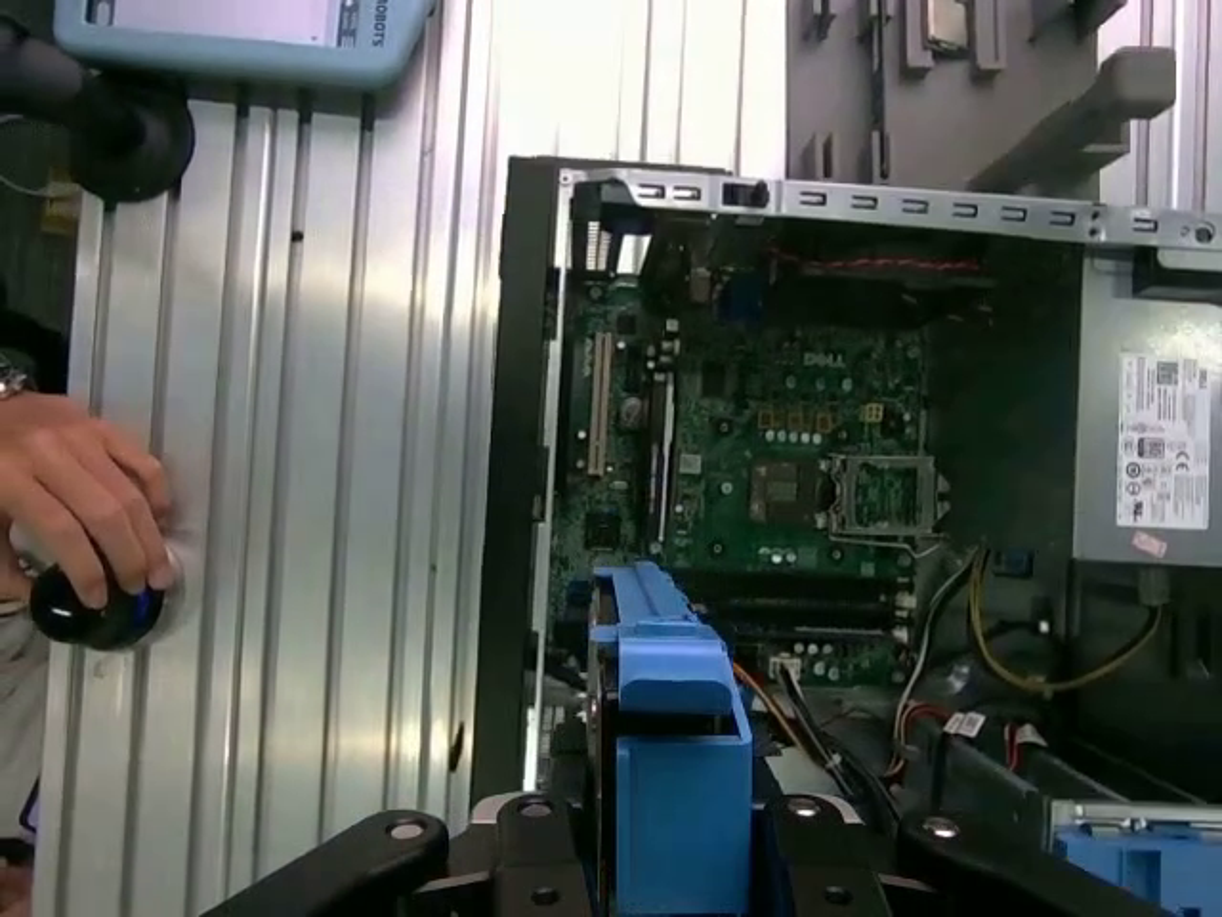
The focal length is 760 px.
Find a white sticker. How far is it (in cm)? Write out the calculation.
Pixel: (1165, 390)
Edge pixels: (1161, 528), (1166, 358)
Span in pixels = √((1166 - 1161)² + (528 - 358)²) = 170 px
True span ≈ 7.7 cm
Distance = focal length × true span / span in pixels = 760 × 7.7 / 170 = 34.4 cm
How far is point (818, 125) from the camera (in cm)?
49.1
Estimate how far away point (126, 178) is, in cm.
47.5
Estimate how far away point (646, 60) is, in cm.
49.7
